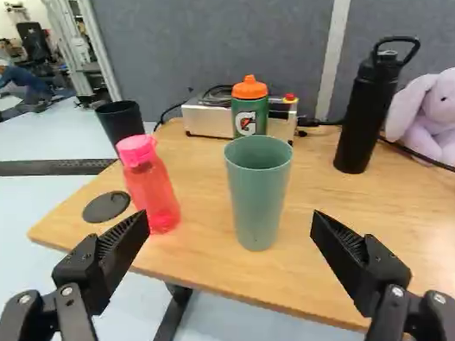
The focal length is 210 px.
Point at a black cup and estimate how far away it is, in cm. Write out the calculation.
Location: (120, 116)
Opposite edges: (103, 129), (139, 112)
Size in the image = √((139 - 103)² + (129 - 112)²) = 40 px
Physical size ≈ 8.3 cm
Distance = focal length · physical size / size in the image = 210 · 8.3 / 40 = 43.6 cm
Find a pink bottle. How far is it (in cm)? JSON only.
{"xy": [147, 177], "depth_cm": 30.3}
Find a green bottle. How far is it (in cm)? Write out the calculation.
Location: (250, 95)
Opposite edges: (231, 106), (268, 106)
Size in the image = 268 - 231 = 37 px
Physical size ≈ 7.0 cm
Distance = focal length · physical size / size in the image = 210 · 7.0 / 37 = 39.7 cm
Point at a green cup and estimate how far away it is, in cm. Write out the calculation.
Location: (258, 159)
Opposite edges: (256, 135), (271, 243)
Size in the image = √((271 - 256)² + (243 - 135)²) = 109 px
Physical size ≈ 16.7 cm
Distance = focal length · physical size / size in the image = 210 · 16.7 / 109 = 32.2 cm
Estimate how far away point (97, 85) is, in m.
3.063
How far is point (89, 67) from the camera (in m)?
2.936
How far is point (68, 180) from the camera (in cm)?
163.9
